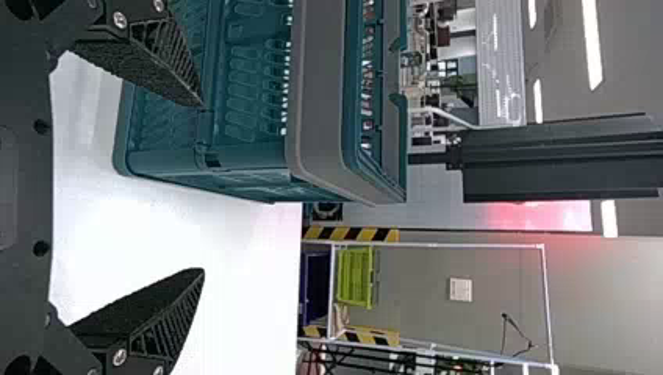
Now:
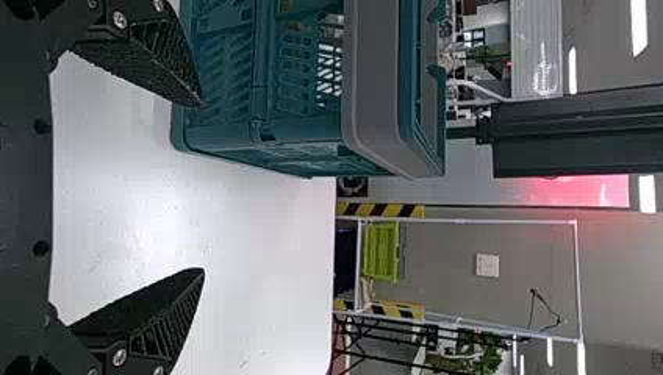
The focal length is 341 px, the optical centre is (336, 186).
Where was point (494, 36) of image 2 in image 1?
[467, 67]
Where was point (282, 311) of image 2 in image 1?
[238, 344]
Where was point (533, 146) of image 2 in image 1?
[501, 172]
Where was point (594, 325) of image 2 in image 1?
[569, 350]
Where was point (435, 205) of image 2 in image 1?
[410, 229]
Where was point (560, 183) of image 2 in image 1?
[528, 208]
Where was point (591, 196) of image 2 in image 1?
[558, 220]
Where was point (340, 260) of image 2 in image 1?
[313, 285]
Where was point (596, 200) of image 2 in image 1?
[562, 225]
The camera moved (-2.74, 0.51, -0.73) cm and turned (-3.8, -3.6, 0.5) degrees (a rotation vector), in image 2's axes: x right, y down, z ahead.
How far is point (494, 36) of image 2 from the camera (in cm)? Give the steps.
Match in image 1: (467, 67)
Lens distortion: small
Corrected for the turn = (467, 67) rotated by (3.8, 3.6, -0.5) degrees = (495, 36)
Shift in x = 495 − 494 = 1 px, too small to triangulate
Depth by eye ≈ 770.8 cm
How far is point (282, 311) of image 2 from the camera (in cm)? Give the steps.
Match in image 1: (238, 344)
Lens distortion: small
Corrected for the turn = (238, 344) rotated by (3.8, 3.6, -0.5) degrees = (264, 316)
Shift in x = 264 − 282 = -18 px
Pixels from centre = 264 − 336 = -72 px
Depth = (focal length × move right − pixels from centre × move ahead) / shift = (341 × (-2.74) − (-72) × (-0.73)) / (-18) = (-934.34 − 52.56) / (-18) = -986.9 / (-18) = 54.8 cm
